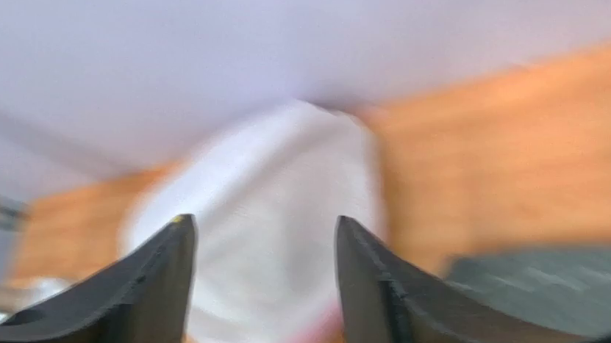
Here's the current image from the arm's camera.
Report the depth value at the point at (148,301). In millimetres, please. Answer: About 88 mm from the camera.
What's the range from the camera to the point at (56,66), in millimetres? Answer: Its depth is about 325 mm.
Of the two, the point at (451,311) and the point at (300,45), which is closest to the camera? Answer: Pretty sure it's the point at (451,311).
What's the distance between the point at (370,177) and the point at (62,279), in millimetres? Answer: I get 336 mm.
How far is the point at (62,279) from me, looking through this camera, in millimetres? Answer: Approximately 454 mm.
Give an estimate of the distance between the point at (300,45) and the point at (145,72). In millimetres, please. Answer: About 115 mm apart.
